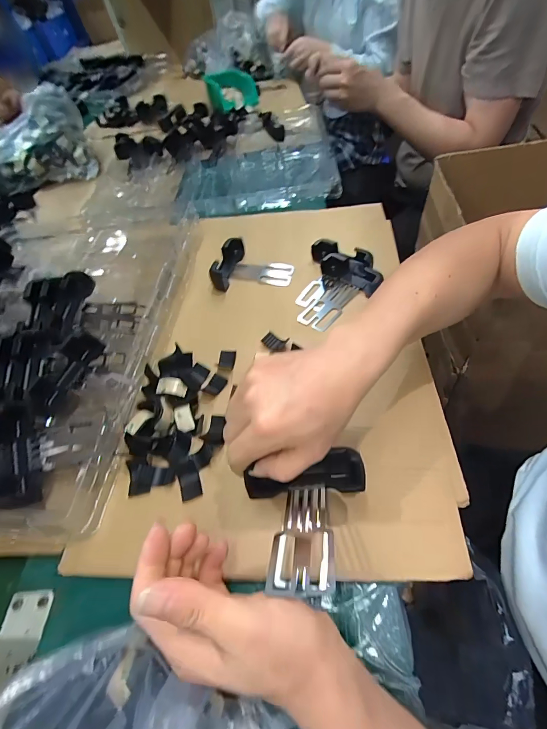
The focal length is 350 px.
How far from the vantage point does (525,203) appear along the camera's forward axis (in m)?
0.720

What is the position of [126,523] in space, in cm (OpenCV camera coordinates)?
(-14.0, 15.4, 34.9)

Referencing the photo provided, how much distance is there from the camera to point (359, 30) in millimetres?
1025

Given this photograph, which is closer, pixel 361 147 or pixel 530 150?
pixel 530 150

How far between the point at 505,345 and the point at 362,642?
44.3cm

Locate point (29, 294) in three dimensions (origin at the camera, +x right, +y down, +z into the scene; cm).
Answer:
(-31.7, -9.1, 49.4)

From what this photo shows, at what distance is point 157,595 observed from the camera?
18.9cm

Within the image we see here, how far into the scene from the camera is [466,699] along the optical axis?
0.310 metres

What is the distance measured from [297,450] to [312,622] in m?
0.107

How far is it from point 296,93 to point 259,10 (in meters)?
0.286

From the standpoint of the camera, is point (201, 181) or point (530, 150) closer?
point (530, 150)

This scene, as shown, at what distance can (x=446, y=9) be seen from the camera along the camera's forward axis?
684 mm

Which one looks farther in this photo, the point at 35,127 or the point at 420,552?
the point at 35,127

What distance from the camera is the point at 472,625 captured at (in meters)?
0.359

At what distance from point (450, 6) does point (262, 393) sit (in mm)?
902

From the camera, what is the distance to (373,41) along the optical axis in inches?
40.63

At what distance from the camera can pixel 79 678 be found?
21.9 cm

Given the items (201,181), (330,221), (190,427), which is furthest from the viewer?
(201,181)

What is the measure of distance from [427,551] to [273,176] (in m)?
0.758

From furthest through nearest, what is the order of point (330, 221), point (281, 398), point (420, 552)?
point (330, 221) > point (420, 552) > point (281, 398)

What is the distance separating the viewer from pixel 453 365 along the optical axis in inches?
24.35

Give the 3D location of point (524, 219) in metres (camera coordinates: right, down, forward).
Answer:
(0.239, -0.136, 0.319)

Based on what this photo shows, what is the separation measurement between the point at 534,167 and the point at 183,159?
767 millimetres
